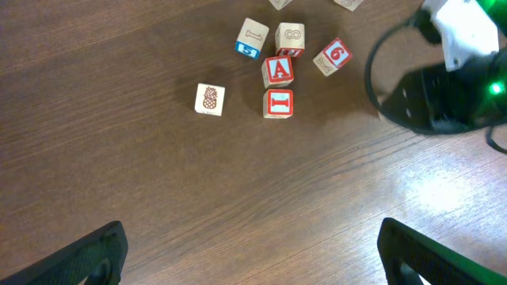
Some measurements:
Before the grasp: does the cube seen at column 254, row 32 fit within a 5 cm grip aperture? yes
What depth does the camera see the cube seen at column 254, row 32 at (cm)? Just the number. 29.9
